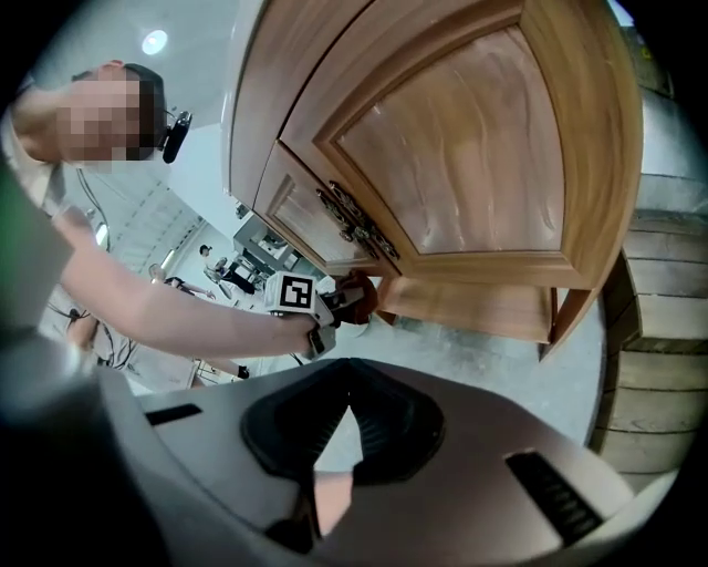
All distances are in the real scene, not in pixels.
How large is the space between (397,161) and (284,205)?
232mm

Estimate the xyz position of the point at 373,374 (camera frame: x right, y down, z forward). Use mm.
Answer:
(11, 51, 83)

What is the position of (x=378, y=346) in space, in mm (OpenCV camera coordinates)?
(118, 291, 706)

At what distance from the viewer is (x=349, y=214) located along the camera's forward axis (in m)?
0.22

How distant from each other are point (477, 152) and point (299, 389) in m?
0.18

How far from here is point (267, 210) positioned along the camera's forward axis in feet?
1.10

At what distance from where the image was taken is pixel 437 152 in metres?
0.10

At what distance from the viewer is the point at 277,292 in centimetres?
24.8

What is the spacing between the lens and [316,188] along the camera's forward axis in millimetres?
199

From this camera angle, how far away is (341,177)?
16.8cm

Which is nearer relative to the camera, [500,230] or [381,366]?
[381,366]

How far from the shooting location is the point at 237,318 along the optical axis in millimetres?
219

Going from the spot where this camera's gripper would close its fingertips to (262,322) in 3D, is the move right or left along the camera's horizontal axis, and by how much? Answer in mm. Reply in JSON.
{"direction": "left", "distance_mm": 133}

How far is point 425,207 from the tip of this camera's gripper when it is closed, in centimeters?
16.1

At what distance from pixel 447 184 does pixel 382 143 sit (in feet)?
0.22

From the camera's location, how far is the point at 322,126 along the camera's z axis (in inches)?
4.70

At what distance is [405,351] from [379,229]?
0.55m

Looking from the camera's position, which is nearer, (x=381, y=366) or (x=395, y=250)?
(x=381, y=366)

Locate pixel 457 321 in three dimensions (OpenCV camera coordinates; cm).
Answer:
(29.8, 11.6, 41.9)

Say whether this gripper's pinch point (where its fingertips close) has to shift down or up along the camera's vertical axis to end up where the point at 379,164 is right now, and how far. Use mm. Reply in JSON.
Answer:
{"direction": "up", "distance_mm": 164}

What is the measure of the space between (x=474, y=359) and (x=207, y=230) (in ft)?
14.59

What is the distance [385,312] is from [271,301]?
51.3cm

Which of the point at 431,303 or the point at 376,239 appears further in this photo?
the point at 431,303

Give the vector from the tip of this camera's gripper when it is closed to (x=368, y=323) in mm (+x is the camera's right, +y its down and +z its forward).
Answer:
(90, 162, 701)

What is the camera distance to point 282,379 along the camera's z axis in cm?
7.4

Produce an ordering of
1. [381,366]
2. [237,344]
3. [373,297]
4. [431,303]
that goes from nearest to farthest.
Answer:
[381,366]
[237,344]
[373,297]
[431,303]

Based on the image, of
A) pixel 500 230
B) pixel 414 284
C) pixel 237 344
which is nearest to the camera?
pixel 500 230
